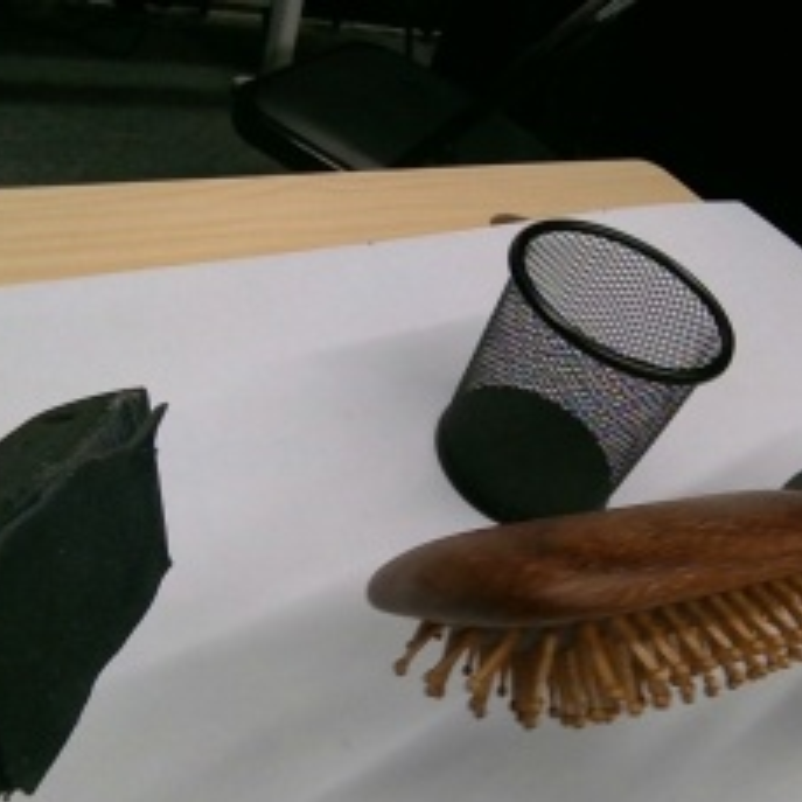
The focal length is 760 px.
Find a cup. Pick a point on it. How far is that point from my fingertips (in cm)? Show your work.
Where the fingertips would meet: at (533, 434), depth ≈ 11.2 cm
Cup: at (562, 337), depth ≈ 25.2 cm
Forward = object depth - fingertip depth = 25.2 - 11.2 = 14.0 cm
Right of the fingertips ≈ 2.2 cm
Down from the fingertips ≈ -2.9 cm
Straight-line distance = √(forward² + right² + down²) = √(14.0² + 2.2² + (-2.9)²) = 14.5 cm
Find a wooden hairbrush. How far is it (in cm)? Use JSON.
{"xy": [604, 607], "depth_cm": 14.7}
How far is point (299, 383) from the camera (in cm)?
33.4
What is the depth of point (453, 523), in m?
0.31
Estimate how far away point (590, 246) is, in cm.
31.2
